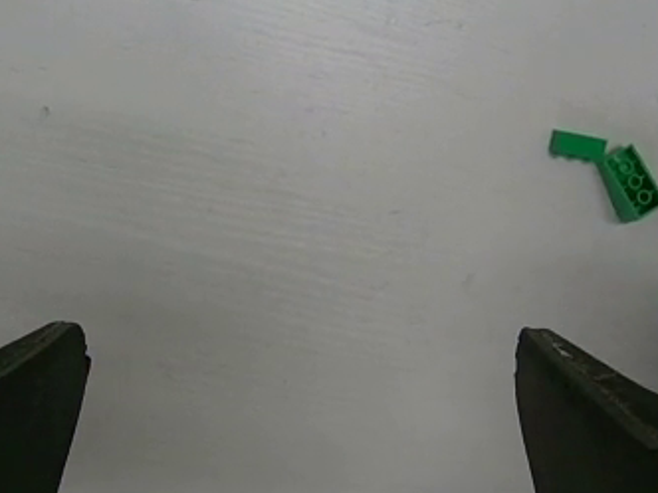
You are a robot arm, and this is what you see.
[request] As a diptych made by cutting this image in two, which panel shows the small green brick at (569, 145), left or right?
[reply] Right.
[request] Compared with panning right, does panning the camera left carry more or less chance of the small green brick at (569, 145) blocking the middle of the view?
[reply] Less.
